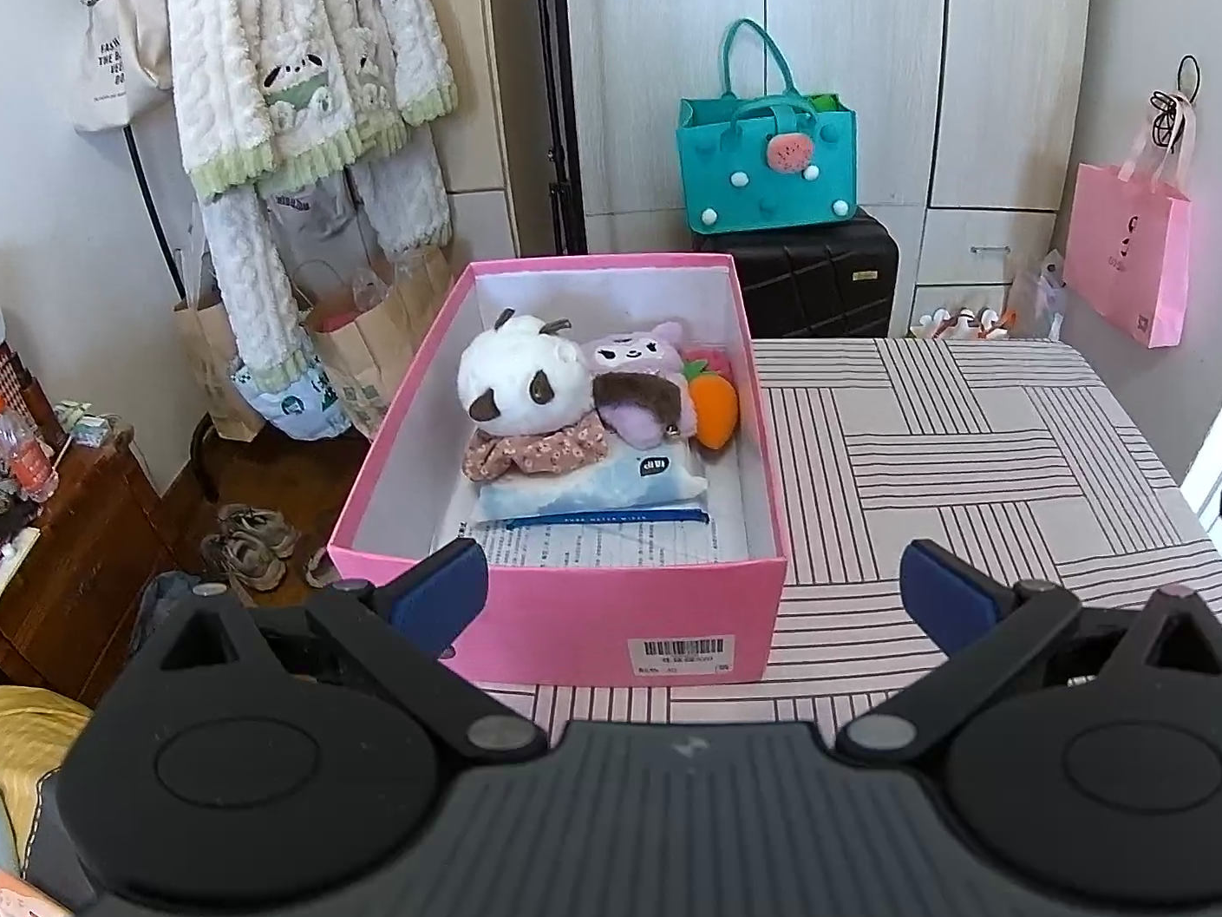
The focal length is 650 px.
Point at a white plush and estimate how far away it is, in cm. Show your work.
Pixel: (521, 378)
Opposite edges: (458, 373), (590, 373)
Size in the image = 590 - 458 = 132 px
True size ≈ 8.1 cm
Depth = focal length * true size / size in the image = 650 * 8.1 / 132 = 39.9 cm
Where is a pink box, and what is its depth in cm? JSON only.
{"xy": [551, 625], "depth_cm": 27.6}
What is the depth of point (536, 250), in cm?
145.6
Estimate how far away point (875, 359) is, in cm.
56.4
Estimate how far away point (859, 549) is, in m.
0.394
